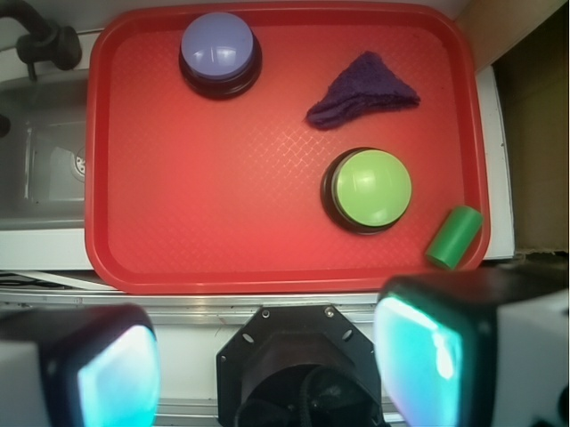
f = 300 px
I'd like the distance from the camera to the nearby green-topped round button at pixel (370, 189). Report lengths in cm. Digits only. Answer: 27.0
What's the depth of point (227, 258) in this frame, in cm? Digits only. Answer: 29.7
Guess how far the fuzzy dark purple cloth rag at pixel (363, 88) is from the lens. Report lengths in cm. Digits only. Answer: 28.3
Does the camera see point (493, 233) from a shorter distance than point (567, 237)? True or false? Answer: false
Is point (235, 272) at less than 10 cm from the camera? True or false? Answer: false
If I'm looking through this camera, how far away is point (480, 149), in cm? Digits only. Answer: 29.6
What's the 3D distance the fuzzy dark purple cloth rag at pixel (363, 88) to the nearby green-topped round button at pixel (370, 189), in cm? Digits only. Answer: 10.1
